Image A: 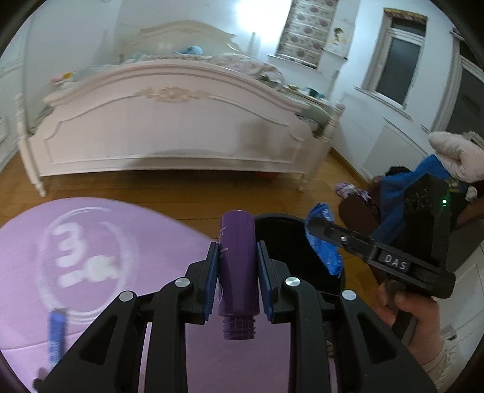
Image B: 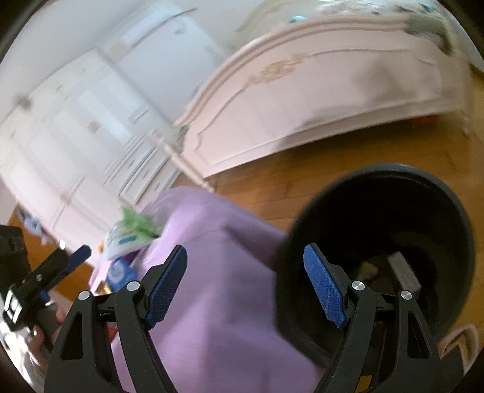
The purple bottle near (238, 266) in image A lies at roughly 10 centimetres from the camera.
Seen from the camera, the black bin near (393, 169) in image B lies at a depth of 21 centimetres.
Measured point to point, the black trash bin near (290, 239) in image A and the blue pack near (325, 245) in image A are 31 centimetres apart.
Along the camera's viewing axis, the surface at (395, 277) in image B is 29 centimetres out.
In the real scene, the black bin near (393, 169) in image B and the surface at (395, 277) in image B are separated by 26 centimetres, point to point.
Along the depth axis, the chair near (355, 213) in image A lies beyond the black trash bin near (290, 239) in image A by 63 centimetres.
